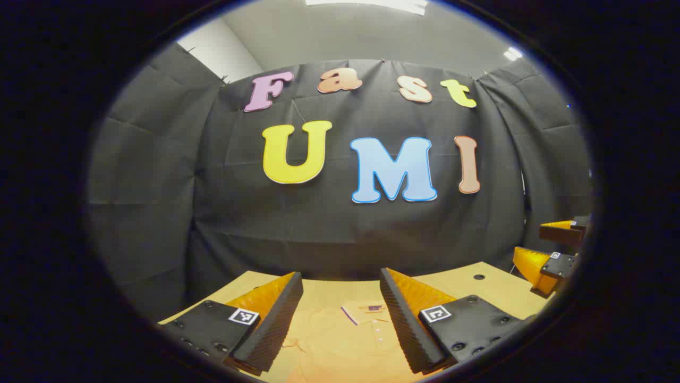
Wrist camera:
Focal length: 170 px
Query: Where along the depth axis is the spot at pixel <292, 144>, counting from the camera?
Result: Roughly 0.766 m.
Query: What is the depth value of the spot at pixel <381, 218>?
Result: Close to 0.685 m.
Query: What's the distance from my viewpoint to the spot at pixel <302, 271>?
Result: Maybe 0.687 m.
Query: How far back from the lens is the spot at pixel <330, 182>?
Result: About 0.723 m from the camera.
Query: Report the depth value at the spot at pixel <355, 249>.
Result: Roughly 0.684 m from the viewpoint.
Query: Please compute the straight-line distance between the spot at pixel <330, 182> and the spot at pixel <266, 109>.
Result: Straight line: 0.625 m.
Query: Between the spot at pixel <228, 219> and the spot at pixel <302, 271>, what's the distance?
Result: 0.477 m or so.
